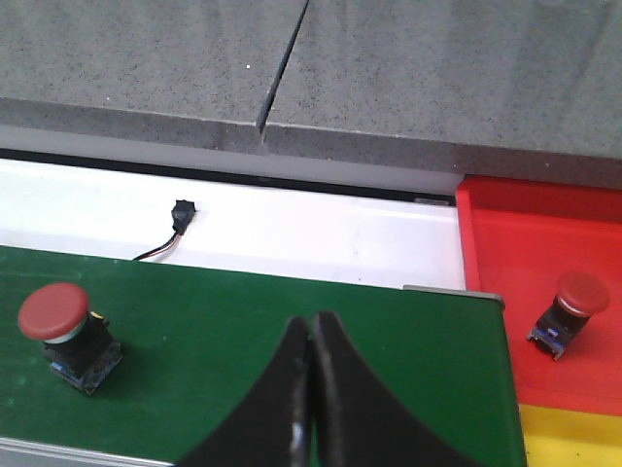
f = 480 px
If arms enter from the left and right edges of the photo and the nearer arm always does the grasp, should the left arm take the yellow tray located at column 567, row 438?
no

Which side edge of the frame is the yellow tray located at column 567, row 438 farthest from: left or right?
left

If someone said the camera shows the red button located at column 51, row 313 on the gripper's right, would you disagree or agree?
disagree

